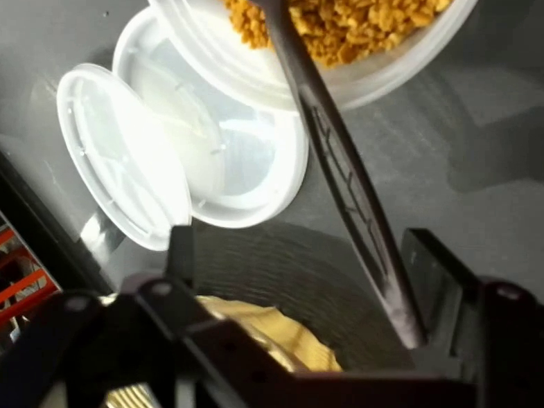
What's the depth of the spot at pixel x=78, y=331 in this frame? 99 millimetres
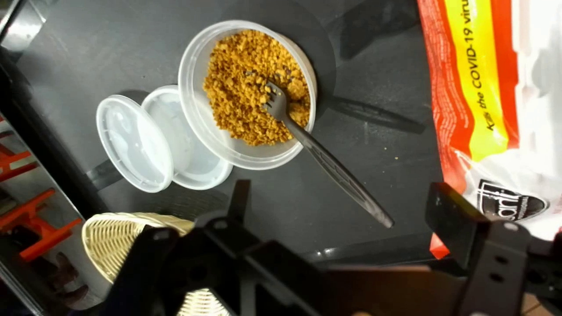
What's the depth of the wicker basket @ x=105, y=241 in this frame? 447 millimetres
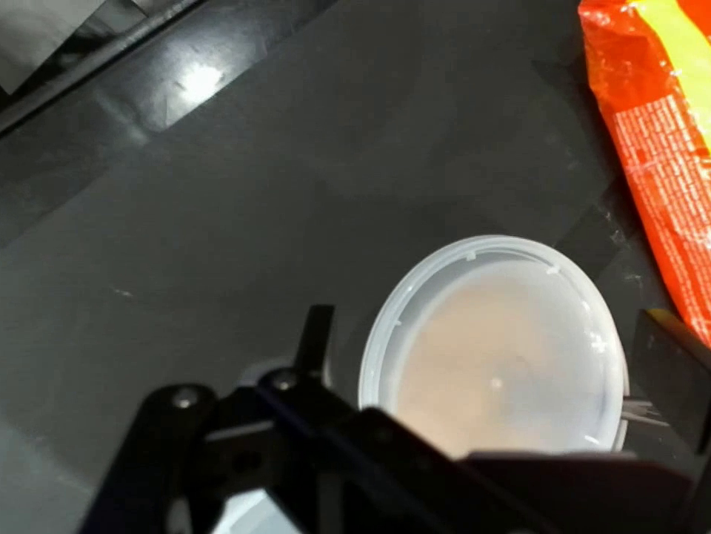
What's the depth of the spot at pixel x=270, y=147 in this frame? 235 millimetres
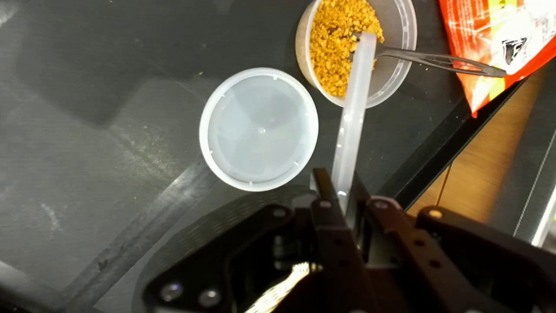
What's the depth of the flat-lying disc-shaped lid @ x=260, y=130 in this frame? 308 millimetres
